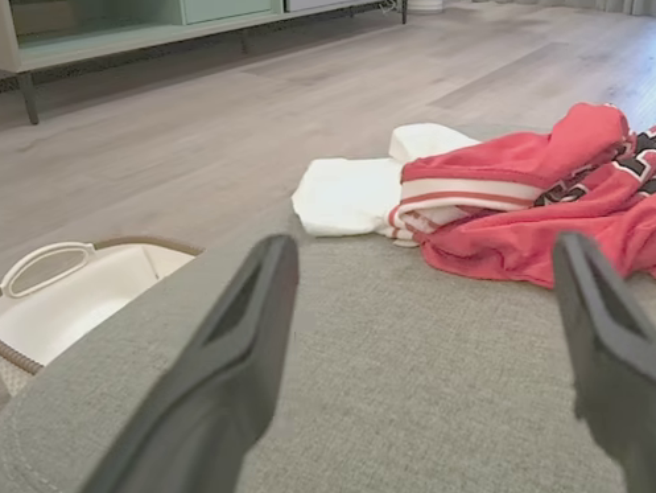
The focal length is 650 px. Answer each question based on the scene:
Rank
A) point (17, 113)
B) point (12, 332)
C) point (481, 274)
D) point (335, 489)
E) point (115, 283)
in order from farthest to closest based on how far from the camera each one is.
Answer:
point (17, 113) → point (115, 283) → point (12, 332) → point (481, 274) → point (335, 489)

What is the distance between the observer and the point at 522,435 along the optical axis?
0.790ft

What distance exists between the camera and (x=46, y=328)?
0.82m

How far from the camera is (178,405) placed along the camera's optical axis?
0.245 feet

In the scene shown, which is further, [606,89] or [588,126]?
[606,89]

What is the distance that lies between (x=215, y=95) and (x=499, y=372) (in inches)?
72.69

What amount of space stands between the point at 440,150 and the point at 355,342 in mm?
194

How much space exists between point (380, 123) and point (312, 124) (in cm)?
18.4

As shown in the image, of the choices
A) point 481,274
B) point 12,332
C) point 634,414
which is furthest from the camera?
point 12,332

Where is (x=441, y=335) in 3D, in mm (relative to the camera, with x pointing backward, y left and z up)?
(-293, -52, -40)

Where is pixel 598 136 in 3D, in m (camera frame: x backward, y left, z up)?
(-0.343, -0.151, 0.061)

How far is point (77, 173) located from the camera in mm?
1482

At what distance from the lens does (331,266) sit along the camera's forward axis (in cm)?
35.7

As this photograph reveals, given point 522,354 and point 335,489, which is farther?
point 522,354

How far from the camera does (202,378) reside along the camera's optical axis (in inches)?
3.05

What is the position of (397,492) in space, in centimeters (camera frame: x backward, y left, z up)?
(-23.2, -2.5, -8.6)

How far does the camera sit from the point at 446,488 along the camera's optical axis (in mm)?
230

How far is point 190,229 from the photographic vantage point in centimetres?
122.3

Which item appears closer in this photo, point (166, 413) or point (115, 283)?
point (166, 413)

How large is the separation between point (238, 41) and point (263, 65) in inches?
17.14

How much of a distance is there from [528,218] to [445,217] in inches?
1.72

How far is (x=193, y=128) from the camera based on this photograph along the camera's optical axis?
5.667ft
